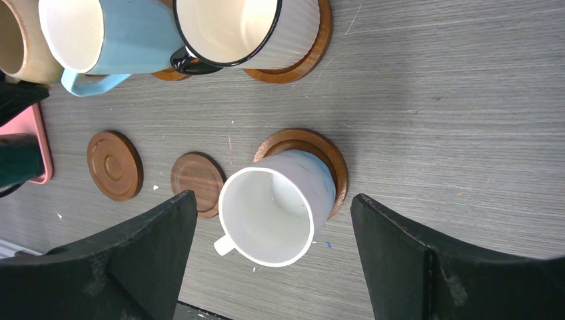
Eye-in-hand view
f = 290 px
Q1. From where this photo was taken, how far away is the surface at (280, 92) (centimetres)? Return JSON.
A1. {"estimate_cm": 30.6}

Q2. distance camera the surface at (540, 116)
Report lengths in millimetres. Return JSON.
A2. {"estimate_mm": 224}

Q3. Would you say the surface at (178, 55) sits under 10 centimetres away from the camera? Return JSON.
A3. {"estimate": false}

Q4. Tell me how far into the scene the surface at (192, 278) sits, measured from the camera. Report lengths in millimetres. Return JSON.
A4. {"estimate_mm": 436}

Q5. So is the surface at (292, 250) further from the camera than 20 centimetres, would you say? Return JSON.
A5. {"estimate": true}

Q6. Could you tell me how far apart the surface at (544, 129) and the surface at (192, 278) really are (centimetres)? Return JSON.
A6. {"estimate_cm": 44.8}

